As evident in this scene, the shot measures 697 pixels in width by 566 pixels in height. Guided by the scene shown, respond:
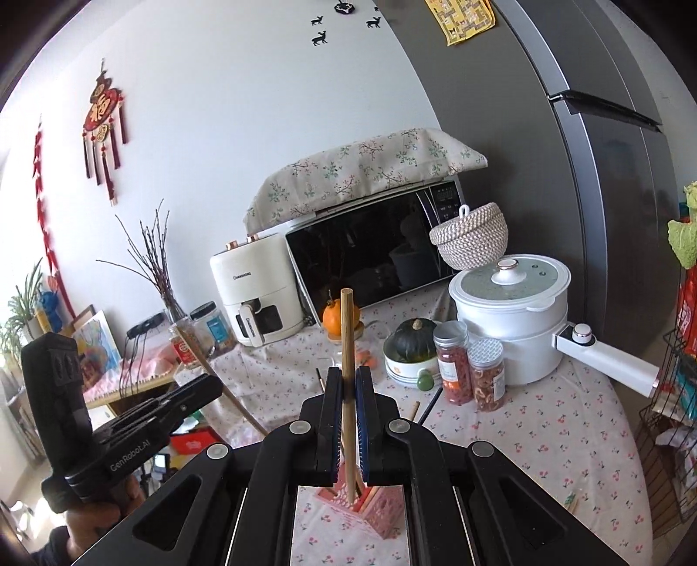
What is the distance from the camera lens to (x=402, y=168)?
0.55 meters

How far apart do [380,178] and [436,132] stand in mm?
191

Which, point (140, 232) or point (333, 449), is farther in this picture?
point (140, 232)

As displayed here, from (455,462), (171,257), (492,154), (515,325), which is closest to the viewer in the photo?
(455,462)

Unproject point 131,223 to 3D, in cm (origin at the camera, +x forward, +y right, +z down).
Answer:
(79.0, -89.9, -34.3)

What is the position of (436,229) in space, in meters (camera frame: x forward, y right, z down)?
(0.511, 0.175, -0.157)

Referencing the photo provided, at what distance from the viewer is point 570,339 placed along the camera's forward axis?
1.023 ft

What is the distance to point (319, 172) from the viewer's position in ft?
1.79

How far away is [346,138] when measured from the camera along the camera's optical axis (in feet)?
2.66

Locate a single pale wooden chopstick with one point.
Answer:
[347,331]

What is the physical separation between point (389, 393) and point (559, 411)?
340 mm

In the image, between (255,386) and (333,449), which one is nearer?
(333,449)

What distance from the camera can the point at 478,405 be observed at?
405 millimetres

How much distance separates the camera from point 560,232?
0.48 metres

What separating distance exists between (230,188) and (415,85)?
0.80m

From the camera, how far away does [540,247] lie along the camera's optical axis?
574mm

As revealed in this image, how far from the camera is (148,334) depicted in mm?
915

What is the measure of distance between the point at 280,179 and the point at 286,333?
419 mm
